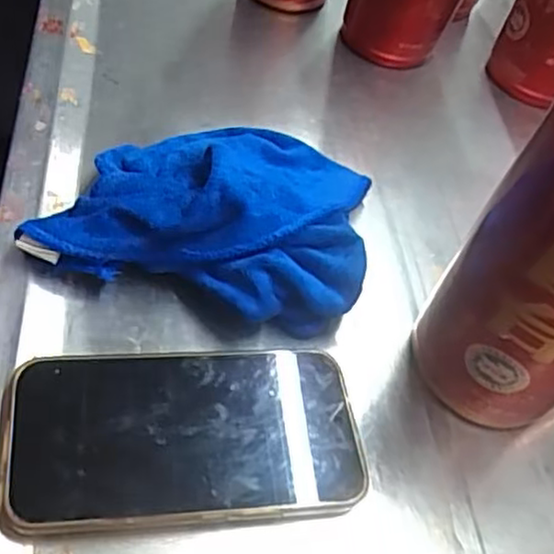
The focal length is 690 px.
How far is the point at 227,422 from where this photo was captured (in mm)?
326

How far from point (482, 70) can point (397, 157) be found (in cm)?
13.7

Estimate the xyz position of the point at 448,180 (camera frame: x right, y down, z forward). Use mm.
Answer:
(112, -64, 461)

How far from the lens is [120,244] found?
1.162ft

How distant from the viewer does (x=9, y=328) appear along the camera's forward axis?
0.34 metres

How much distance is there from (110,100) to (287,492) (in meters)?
0.28

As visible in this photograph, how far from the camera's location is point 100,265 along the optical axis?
0.36 meters

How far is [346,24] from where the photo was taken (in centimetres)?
53.0

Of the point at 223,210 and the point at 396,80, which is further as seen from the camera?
the point at 396,80

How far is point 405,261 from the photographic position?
41.9cm

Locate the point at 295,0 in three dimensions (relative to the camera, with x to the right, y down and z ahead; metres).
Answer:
(0.015, -0.218, 0.527)

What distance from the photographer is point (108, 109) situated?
0.45m

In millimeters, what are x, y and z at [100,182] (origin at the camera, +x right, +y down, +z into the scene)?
(-97, -52, 369)

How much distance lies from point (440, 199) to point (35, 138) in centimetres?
25.8

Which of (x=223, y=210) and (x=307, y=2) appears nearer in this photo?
(x=223, y=210)

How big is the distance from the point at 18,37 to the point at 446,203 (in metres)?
1.20

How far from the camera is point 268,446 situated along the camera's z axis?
325 mm

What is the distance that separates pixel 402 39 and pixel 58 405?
35.4 centimetres

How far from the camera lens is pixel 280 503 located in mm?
313

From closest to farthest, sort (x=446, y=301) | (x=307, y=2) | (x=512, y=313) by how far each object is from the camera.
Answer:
(x=512, y=313) → (x=446, y=301) → (x=307, y=2)

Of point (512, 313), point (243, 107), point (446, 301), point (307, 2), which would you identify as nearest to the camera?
point (512, 313)

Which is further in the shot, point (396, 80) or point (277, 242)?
point (396, 80)

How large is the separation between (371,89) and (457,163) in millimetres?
86
